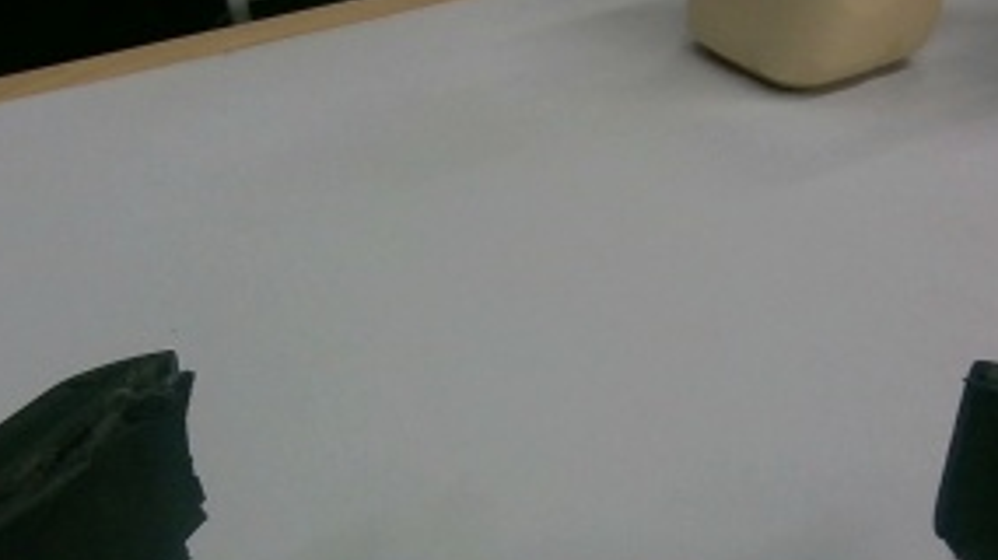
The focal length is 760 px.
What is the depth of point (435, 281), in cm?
23.2
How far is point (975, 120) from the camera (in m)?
0.28
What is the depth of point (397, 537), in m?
0.17
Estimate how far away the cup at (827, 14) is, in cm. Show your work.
True span: about 9.7 cm
Edge pixels: (688, 14), (936, 14)
Span in pixels = 936 - 688 = 248 px
Distance = focal length * true span / span in pixels = 760 * 9.7 / 248 = 29.7 cm
